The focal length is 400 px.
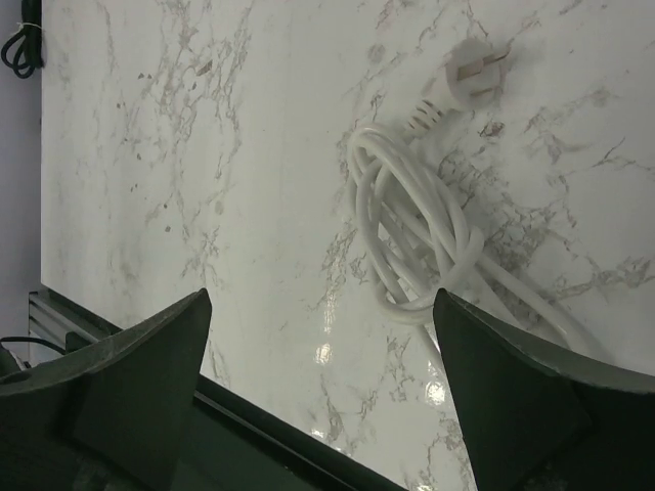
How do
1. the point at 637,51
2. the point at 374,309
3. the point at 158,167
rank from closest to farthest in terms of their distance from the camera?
the point at 637,51
the point at 374,309
the point at 158,167

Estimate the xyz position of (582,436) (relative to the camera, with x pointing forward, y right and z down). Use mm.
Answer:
(63, 41, 30)

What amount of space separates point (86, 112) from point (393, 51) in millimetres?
488

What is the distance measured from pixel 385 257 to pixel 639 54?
0.15 m

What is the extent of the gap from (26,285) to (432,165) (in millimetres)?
808

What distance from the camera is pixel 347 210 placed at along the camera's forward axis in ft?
0.92

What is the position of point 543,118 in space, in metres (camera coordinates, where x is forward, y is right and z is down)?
(0.202, 0.111, -0.065)

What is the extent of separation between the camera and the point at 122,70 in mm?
484

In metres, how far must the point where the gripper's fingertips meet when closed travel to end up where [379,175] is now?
0.12

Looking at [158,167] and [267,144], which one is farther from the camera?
[158,167]

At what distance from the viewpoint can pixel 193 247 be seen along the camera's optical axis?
15.74 inches

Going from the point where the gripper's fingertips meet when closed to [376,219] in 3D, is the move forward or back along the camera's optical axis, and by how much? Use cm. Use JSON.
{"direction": "forward", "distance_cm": 10.1}

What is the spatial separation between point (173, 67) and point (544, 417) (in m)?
0.45

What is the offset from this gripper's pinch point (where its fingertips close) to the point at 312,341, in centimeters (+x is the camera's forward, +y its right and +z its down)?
(15.6, -0.8, 5.1)

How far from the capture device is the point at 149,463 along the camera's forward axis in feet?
0.33

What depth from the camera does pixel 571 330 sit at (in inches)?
7.77

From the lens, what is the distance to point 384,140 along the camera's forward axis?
22.9 cm

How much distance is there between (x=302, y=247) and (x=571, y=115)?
0.626 feet

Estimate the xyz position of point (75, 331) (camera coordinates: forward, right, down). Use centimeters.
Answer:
(59.8, -37.8, 12.9)

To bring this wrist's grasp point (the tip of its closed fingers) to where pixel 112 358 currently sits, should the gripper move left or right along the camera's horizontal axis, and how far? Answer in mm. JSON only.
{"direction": "left", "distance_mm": 45}

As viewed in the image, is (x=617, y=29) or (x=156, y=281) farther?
(x=156, y=281)

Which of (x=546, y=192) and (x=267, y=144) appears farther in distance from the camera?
(x=267, y=144)

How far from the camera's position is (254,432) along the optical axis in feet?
1.18

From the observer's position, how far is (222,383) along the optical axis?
14.95 inches

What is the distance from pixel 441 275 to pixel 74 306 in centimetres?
60.5

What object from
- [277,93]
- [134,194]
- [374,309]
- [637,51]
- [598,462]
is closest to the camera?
[598,462]

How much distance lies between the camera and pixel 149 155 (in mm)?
449
